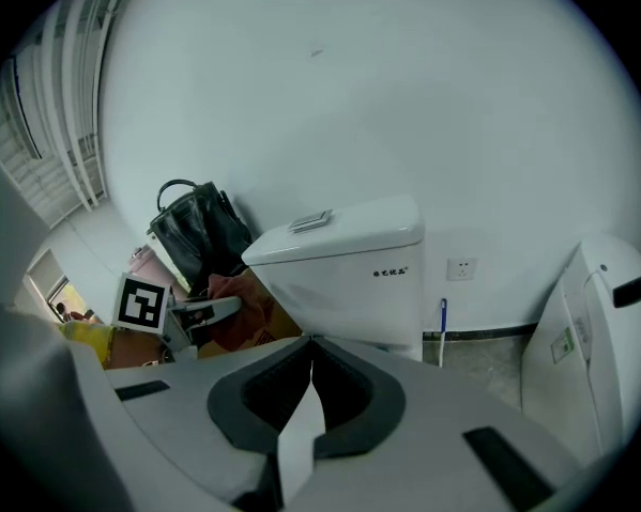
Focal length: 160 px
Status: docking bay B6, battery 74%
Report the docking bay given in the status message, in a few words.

Docking bay B6

How far from the camera would you say the spot at [252, 313] is? No need to be exact. Say it as you would aloud.

ten inches

How much is the distance from the socket at [461, 267] to the tank at [345, 264]? No need to be exact. Say it as you would aloud.

fifteen inches

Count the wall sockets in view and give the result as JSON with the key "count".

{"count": 1}

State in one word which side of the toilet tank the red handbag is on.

Black

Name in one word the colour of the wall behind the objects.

White

